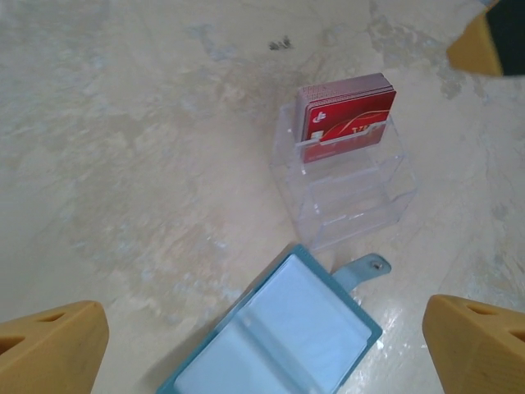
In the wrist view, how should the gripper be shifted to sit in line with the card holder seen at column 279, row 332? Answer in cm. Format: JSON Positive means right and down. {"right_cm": 1.4, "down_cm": 13.6}
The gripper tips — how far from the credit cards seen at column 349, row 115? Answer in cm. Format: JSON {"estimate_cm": 21.1}
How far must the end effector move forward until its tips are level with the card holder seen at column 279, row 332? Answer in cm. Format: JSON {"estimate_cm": 10.9}
